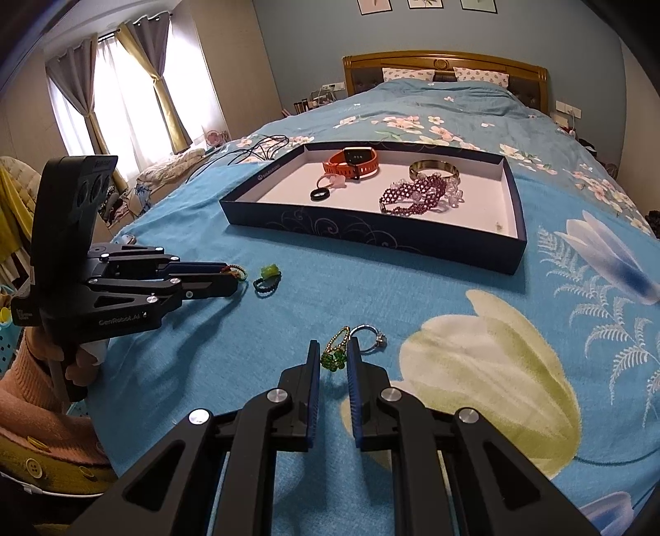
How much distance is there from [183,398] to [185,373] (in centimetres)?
2.0

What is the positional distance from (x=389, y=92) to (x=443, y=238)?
5.914ft

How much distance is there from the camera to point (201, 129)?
208.9 cm

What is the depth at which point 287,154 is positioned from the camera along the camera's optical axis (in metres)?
0.332

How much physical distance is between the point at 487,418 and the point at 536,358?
0.049 m

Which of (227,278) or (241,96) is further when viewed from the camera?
(241,96)

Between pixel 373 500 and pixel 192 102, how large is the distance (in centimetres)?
294.5

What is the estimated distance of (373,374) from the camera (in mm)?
92

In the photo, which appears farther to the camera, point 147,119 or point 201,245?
point 147,119

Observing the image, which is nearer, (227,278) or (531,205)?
(227,278)

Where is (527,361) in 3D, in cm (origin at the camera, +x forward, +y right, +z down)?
(10.7, 11.1, 4.3)

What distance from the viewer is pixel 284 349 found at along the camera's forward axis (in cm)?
14.9

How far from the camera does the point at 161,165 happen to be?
5.640 ft

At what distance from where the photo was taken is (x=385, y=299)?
6.31 inches

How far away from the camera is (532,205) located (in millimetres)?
198

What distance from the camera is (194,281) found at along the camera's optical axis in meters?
0.160

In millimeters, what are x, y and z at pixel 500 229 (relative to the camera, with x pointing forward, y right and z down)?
(184, 150, -50)

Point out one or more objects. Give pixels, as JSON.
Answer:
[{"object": "green beaded ring", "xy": [333, 357]}]
